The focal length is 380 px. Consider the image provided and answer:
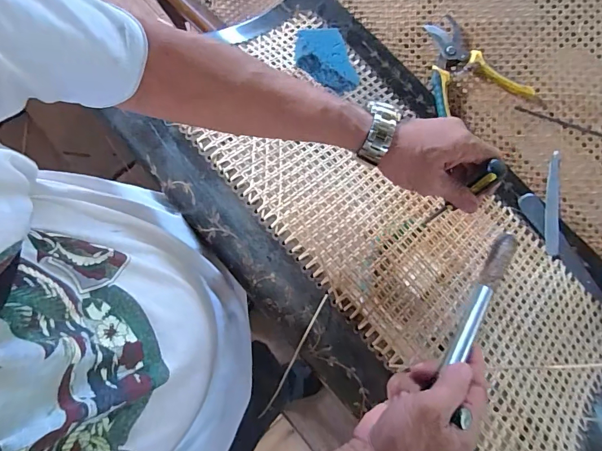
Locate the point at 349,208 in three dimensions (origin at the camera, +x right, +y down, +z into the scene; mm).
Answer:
(62, -22, 487)

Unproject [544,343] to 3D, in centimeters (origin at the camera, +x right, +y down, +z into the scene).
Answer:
(31.4, 15.1, 49.5)

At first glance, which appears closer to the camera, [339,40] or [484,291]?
[484,291]

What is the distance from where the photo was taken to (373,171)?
520 mm

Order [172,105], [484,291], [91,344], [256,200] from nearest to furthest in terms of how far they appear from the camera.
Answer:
[91,344], [172,105], [484,291], [256,200]

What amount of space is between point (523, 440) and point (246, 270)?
0.36 m

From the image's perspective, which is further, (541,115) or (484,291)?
(541,115)

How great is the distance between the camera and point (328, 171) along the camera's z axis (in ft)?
1.65

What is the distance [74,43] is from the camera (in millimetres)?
240

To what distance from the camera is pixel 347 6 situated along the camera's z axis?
60.6cm

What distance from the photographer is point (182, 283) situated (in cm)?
34.8

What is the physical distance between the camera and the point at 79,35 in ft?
0.79

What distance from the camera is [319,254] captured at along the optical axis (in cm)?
45.0

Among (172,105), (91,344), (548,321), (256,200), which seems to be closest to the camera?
(91,344)

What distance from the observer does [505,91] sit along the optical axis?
0.57 metres

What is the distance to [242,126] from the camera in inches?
14.31

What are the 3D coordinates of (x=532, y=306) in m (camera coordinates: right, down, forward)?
(0.306, 0.107, 0.507)

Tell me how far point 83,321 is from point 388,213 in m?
0.36

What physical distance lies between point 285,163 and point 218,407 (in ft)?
1.03

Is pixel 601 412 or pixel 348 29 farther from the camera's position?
pixel 348 29

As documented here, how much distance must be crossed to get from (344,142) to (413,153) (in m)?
0.07

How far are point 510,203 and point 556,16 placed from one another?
297 mm

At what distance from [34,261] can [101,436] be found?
12.4cm
